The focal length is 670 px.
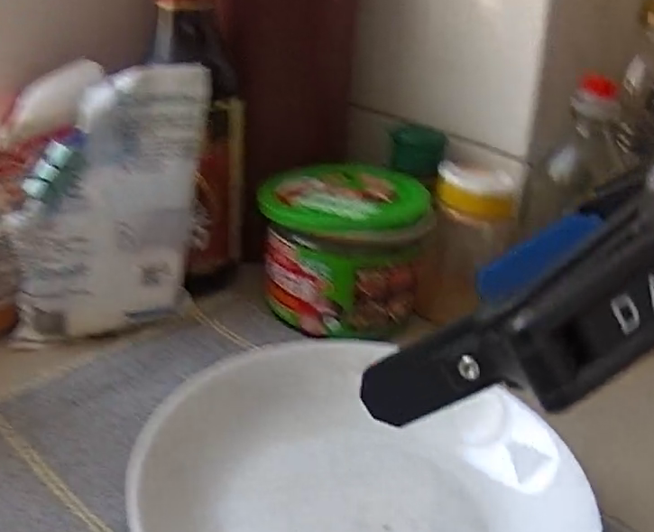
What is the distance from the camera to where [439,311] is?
0.435m

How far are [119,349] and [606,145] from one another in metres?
0.321

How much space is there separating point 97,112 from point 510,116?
26.1cm

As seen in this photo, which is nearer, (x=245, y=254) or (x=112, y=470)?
(x=112, y=470)

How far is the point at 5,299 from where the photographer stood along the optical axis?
369mm

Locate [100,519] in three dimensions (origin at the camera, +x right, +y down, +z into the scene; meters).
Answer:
(-0.096, 0.107, 0.260)

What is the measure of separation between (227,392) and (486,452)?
11.8 cm

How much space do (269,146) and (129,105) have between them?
11.5 cm

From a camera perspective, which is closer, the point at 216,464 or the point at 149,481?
the point at 149,481

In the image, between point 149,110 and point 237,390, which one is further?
point 149,110

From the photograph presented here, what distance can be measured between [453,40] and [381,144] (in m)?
0.102

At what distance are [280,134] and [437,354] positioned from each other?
313mm

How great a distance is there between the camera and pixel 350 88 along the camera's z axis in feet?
1.572

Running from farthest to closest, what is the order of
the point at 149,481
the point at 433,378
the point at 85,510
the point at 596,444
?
the point at 596,444 > the point at 85,510 > the point at 149,481 > the point at 433,378

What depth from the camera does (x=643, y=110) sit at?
0.443 metres

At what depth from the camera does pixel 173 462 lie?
249mm

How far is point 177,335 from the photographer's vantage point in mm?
390

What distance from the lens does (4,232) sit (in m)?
0.362

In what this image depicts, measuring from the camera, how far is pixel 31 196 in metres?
0.339

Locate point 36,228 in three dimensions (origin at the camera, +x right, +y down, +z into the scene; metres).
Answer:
(-0.158, -0.025, 0.348)

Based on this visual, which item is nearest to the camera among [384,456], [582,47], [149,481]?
[149,481]

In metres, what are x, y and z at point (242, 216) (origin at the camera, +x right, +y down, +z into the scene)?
(-0.056, -0.034, 0.448)

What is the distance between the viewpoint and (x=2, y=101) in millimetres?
397
